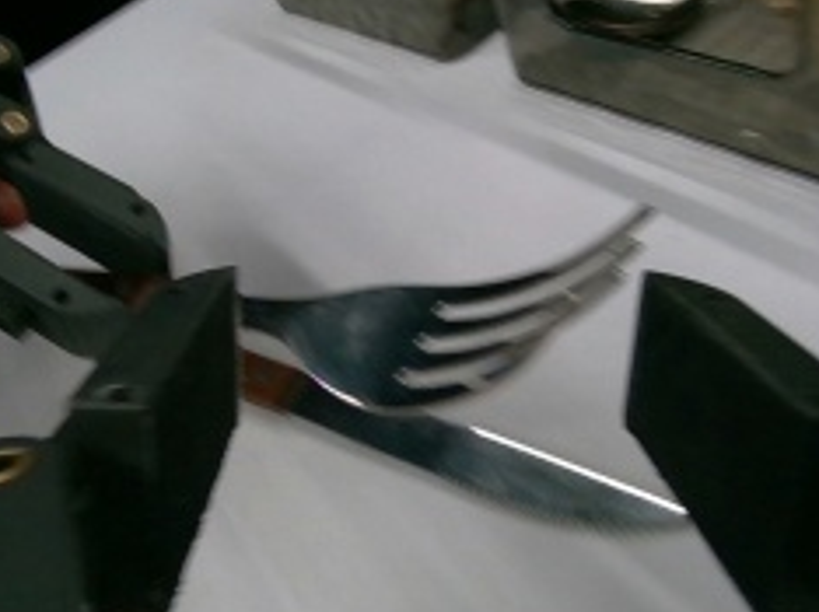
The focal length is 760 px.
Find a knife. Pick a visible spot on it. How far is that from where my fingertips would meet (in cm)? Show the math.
Where the fingertips would meet: pixel (420, 325), depth ~ 11.2 cm
Knife: pixel (533, 484), depth ~ 17.5 cm
Forward = object depth - fingertip depth = 17.5 - 11.2 = 6.3 cm
Right of the fingertips ~ 3.1 cm
Down from the fingertips ~ 4.1 cm
Straight-line distance = sqrt(forward**2 + right**2 + down**2) = sqrt(6.3**2 + 3.1**2 + 4.1**2) = 8.1 cm
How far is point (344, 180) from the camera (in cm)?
28.7
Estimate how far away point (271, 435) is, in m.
0.21
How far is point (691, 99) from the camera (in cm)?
22.0
